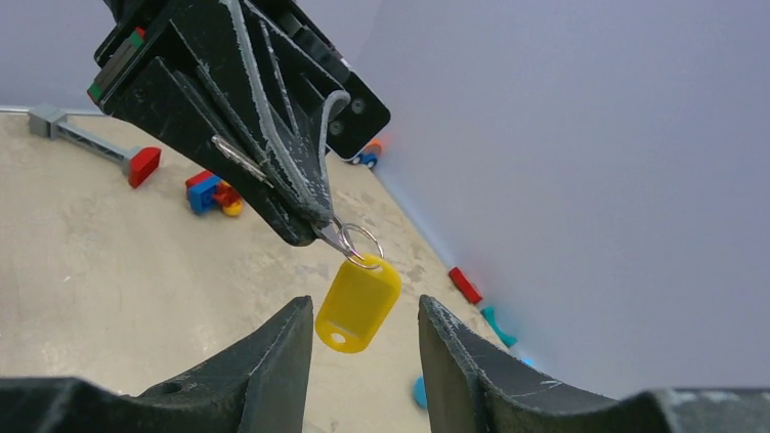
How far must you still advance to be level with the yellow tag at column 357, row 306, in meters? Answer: 0.006 m
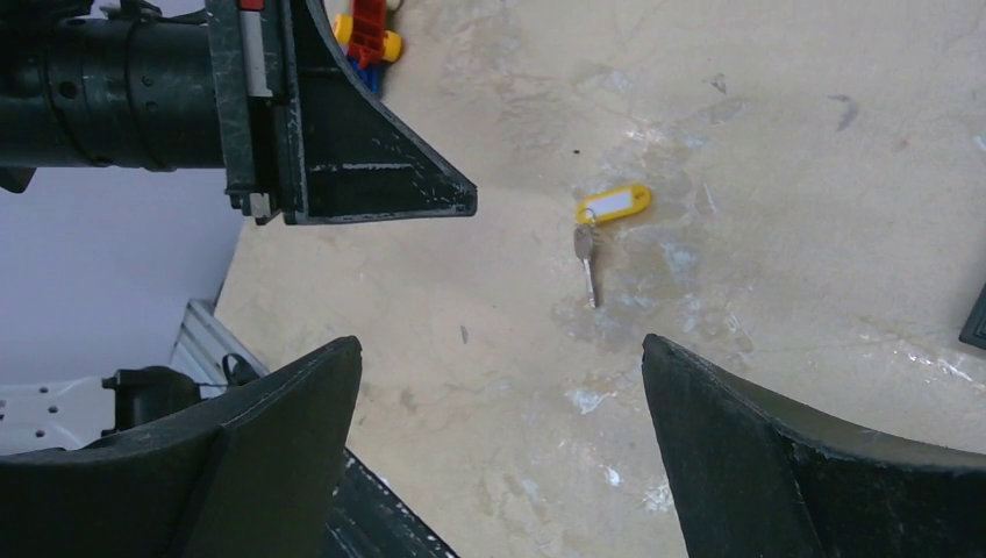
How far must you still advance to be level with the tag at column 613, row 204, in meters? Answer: 0.173 m
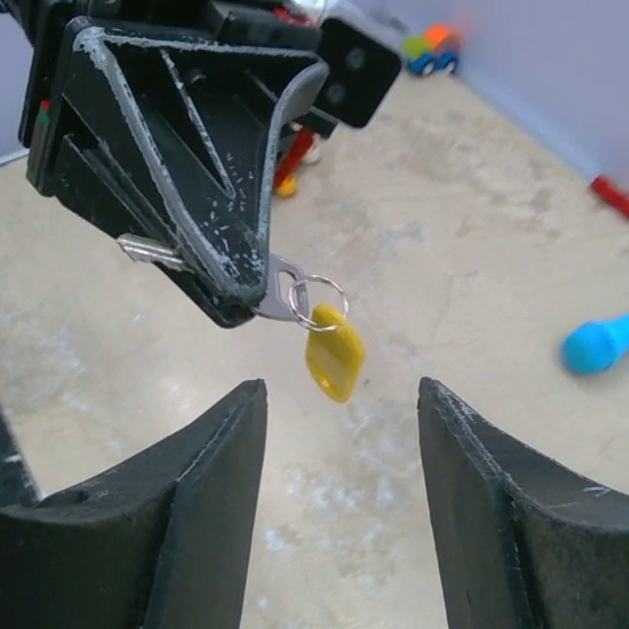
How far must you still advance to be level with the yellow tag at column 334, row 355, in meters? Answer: 0.025 m
